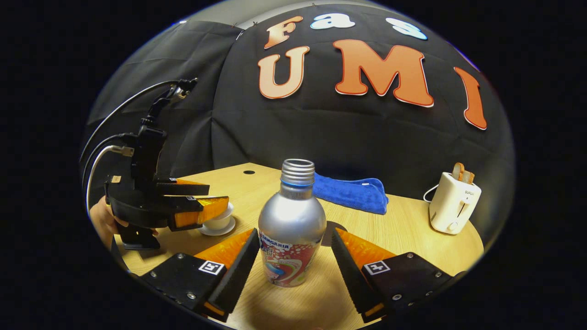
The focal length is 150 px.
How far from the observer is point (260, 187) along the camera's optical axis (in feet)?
1.627

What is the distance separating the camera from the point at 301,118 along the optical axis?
553 mm

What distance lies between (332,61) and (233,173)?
665 millimetres

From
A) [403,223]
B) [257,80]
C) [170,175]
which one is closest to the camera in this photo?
[403,223]

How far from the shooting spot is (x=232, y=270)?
0.068 meters

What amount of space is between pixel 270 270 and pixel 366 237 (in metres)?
0.231

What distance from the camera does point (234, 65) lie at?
62.3 cm

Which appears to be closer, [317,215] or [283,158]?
[317,215]

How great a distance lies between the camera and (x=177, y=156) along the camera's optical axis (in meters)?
0.700

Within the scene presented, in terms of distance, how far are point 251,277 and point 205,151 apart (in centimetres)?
85.3

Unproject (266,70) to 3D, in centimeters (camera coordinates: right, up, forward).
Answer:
(-13.9, 54.0, 55.4)

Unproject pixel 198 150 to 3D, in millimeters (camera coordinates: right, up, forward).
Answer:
(-578, 127, 742)

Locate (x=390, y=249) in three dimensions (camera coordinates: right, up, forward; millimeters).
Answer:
(192, -185, 207)

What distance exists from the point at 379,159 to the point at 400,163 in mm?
79

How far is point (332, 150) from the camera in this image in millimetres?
534

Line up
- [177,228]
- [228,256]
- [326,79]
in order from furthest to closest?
[326,79]
[177,228]
[228,256]

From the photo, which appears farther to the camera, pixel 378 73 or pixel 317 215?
pixel 378 73

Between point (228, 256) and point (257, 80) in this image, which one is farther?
point (257, 80)

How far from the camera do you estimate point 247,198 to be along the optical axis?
1.356ft

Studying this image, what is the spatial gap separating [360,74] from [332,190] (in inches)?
17.89

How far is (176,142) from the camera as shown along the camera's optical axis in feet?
2.197

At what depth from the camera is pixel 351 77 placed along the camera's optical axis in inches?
14.90

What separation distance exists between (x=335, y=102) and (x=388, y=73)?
23.8cm
